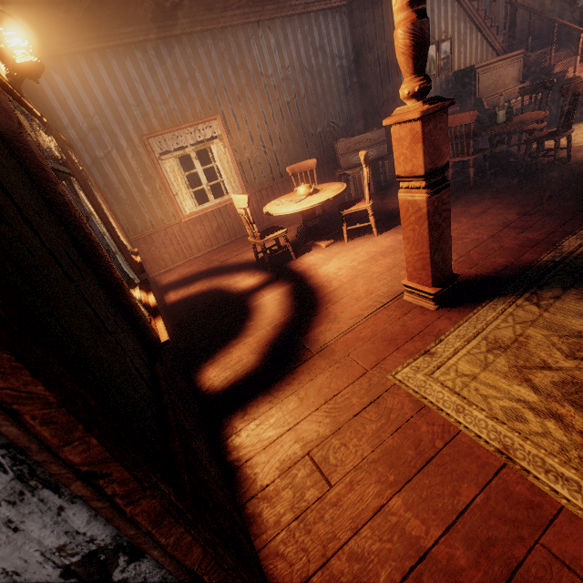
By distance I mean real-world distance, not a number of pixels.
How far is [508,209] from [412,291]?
2465 millimetres

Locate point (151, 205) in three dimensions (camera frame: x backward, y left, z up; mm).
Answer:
(-5785, 2775, 1708)

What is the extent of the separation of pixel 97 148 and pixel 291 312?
4718 millimetres

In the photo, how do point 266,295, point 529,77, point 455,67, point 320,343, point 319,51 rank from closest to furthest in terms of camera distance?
point 320,343 < point 266,295 < point 319,51 < point 455,67 < point 529,77

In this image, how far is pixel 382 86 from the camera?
22.2 ft

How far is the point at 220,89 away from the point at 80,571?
7.02m

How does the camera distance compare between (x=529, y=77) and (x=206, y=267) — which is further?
(x=529, y=77)

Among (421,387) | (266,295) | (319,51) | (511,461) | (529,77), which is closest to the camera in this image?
(511,461)

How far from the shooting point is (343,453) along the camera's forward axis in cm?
182

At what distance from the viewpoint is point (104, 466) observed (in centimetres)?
49

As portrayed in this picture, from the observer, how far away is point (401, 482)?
5.23 feet

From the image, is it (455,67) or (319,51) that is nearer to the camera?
(319,51)

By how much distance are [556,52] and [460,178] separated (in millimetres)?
5933

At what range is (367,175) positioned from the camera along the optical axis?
163 inches

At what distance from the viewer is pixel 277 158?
677 centimetres

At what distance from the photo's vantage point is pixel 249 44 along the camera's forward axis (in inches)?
229

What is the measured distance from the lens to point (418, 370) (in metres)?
2.16

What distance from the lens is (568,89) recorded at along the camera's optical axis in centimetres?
427

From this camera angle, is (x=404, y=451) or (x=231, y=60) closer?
(x=404, y=451)

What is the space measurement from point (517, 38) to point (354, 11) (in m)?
5.60

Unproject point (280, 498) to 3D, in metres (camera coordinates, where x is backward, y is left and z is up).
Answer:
(-1.70, 0.07, -1.21)

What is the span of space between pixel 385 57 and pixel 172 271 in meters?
6.53

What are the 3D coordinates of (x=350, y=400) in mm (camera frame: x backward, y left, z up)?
(-2135, -430, -797)
